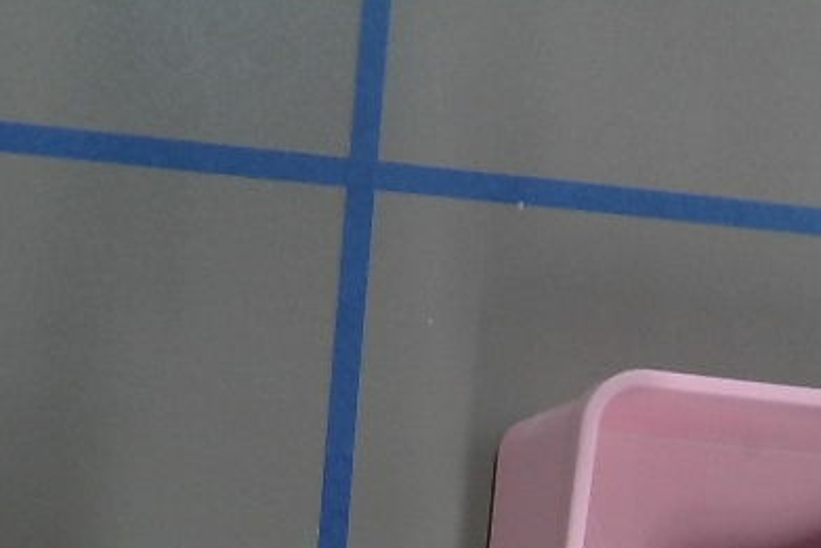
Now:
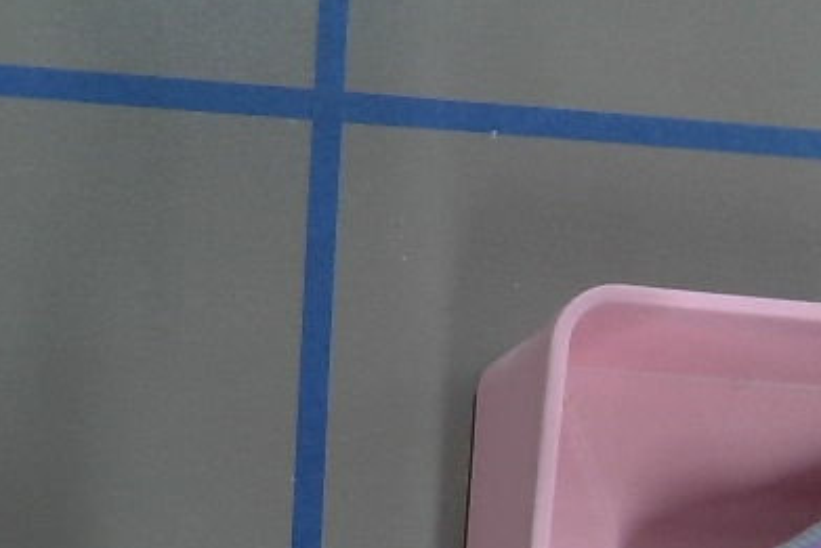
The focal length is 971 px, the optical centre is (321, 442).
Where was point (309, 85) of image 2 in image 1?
[344, 153]
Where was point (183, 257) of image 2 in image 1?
[218, 315]
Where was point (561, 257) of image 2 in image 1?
[582, 324]
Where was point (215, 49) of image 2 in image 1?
[255, 117]
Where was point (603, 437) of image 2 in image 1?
[619, 500]
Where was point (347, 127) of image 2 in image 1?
[380, 194]
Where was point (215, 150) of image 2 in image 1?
[252, 213]
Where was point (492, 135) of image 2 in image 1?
[518, 205]
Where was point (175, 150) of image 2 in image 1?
[214, 212]
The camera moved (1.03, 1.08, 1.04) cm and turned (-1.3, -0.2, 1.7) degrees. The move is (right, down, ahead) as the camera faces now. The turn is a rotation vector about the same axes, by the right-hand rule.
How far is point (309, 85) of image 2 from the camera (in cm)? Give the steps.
Match in image 1: (344, 153)
Lens distortion: small
Corrected for the turn = (344, 153) rotated by (1.3, 0.2, -1.7) degrees = (339, 128)
Disparity in y = 128 - 85 = 43 px
Pixels from centre = 128 - 442 = -314 px
Depth = (focal length * move down - pixels from centre * move ahead) / disparity = (971 * 1.08 - (-314) * 1.04) / 43 = (1048.68 - (-326.56)) / 43 = 1375.24 / 43 = 32.0 cm
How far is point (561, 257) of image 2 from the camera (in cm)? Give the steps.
Match in image 1: (582, 324)
Lens distortion: small
Corrected for the turn = (582, 324) rotated by (1.3, 0.2, -1.7) degrees = (582, 294)
Disparity in y = 294 - 257 = 37 px
Pixels from centre = 294 - 442 = -148 px
Depth = (focal length * move down - pixels from centre * move ahead) / disparity = (971 * 1.08 - (-148) * 1.04) / 37 = (1048.68 - (-153.92)) / 37 = 1202.6 / 37 = 32.5 cm
